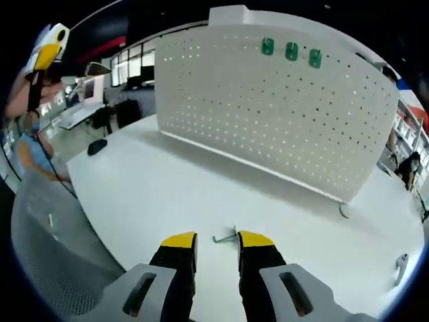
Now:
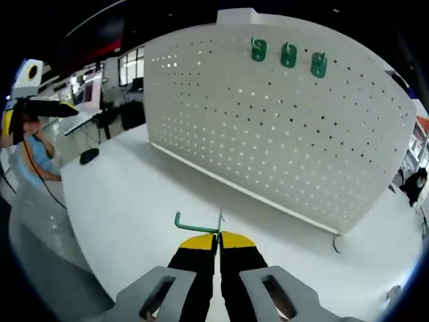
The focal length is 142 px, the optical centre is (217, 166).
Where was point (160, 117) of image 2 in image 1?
[172, 105]
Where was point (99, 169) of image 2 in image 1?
[109, 158]
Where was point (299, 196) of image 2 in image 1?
[306, 166]
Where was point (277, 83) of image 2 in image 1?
[283, 73]
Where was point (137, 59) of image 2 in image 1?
[128, 59]
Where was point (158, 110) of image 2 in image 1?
[170, 98]
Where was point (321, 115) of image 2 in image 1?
[318, 97]
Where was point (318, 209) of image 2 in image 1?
[321, 179]
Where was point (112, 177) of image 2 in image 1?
[126, 163]
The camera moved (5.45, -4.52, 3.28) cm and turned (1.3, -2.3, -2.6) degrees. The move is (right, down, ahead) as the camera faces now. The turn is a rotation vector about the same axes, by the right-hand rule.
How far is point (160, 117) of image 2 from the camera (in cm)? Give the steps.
Same point in image 1: (172, 105)
Lens distortion: too large to triangulate
Depth by eye: about 39.8 cm
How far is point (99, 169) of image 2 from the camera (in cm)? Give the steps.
Same point in image 1: (109, 158)
Lens distortion: too large to triangulate
Depth by eye: about 35.9 cm
